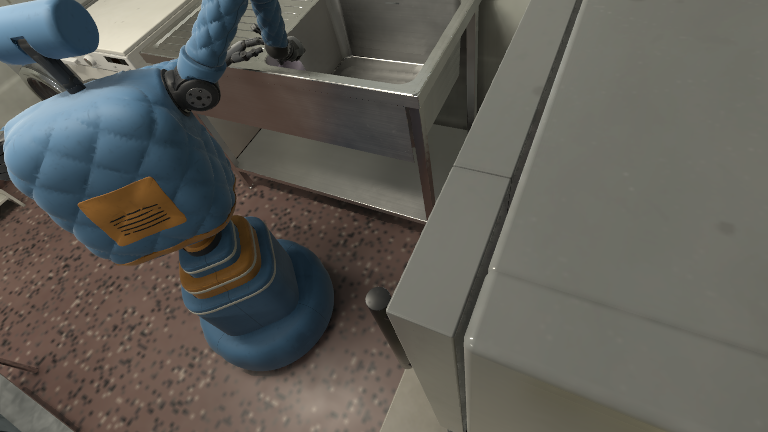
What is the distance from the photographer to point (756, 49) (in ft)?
0.806

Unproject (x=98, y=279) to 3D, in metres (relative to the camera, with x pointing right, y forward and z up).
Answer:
(-1.530, 2.102, -0.340)

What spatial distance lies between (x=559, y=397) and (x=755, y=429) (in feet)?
0.214

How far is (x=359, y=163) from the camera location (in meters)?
1.966

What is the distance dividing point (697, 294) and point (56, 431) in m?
1.940

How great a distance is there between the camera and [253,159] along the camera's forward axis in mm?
2122

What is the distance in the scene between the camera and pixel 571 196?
0.210m

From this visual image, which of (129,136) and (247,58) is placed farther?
(247,58)

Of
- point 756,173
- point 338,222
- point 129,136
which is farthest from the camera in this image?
point 338,222

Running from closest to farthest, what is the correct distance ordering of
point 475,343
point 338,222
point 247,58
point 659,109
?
1. point 475,343
2. point 659,109
3. point 247,58
4. point 338,222

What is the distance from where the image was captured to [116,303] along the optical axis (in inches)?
78.44

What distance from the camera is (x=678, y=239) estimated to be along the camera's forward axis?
0.611ft

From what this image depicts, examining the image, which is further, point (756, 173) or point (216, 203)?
point (216, 203)

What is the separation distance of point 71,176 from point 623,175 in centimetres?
106.8

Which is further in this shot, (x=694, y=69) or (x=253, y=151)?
(x=253, y=151)

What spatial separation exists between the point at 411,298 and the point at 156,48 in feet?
5.811

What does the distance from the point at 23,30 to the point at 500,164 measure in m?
1.056

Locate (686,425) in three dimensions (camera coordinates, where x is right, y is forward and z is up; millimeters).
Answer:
(113, 146, -78)

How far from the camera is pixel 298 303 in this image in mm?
1588

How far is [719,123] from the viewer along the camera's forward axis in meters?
0.219

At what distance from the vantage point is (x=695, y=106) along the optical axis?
0.229 metres

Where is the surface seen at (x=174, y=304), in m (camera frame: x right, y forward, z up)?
(-1.029, 1.927, -0.435)

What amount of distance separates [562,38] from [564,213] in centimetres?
16.1
